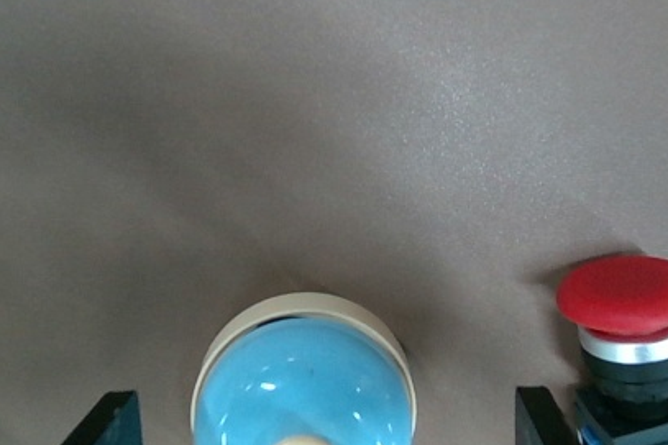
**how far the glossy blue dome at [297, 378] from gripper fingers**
about 1.3 cm

